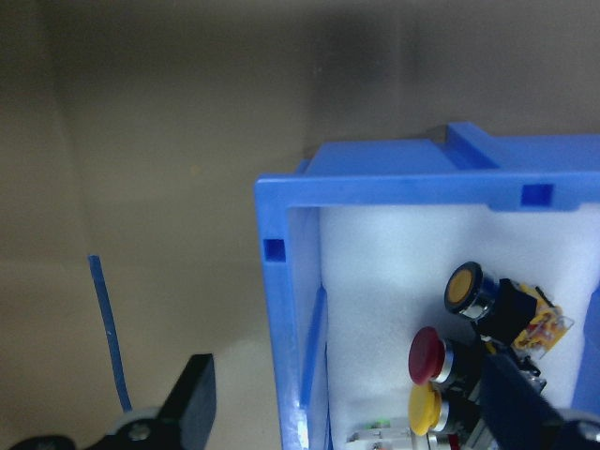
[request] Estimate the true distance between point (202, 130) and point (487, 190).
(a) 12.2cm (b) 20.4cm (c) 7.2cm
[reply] (b)
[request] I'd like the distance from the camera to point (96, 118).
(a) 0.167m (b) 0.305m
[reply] (b)
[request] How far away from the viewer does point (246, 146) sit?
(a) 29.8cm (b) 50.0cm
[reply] (a)
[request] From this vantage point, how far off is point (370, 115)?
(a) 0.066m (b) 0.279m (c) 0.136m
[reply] (b)
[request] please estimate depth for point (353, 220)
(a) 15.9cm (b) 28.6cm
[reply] (b)
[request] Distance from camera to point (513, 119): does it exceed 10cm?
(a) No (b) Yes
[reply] (b)
